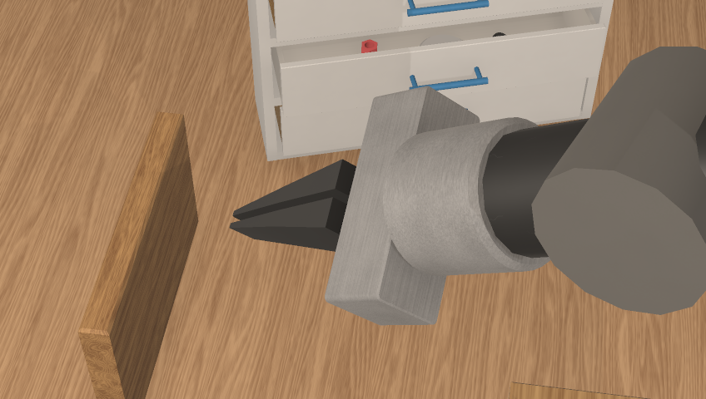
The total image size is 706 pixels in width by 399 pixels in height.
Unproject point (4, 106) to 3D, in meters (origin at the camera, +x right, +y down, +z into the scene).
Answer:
(-0.610, -0.162, 2.206)

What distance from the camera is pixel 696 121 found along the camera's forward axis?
0.473 metres

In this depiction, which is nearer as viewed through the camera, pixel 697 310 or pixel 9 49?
pixel 697 310

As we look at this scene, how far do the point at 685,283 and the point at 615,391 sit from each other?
138.5 cm

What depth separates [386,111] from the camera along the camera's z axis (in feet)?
2.031

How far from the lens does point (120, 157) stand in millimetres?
2125

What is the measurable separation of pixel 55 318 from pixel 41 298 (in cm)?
4.8

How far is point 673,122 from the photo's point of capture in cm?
47.3

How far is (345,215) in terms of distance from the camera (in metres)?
0.612

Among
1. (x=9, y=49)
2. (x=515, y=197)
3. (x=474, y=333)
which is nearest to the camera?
(x=515, y=197)

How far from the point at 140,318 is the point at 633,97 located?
4.313 feet

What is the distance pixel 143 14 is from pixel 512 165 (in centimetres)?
193.2

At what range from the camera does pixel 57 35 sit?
7.655 ft

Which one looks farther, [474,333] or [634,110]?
[474,333]

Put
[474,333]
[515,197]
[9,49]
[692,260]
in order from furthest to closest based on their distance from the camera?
[9,49] → [474,333] → [515,197] → [692,260]

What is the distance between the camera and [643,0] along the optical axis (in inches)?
94.59

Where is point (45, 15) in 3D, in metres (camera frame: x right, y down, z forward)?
(-0.579, -0.347, 2.371)

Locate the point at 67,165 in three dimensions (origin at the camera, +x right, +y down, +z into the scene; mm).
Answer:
(-479, -58, 2113)

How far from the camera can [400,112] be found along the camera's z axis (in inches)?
24.05

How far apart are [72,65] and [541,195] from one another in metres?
1.899

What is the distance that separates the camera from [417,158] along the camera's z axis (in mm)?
566

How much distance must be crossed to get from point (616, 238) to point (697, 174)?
0.039 metres
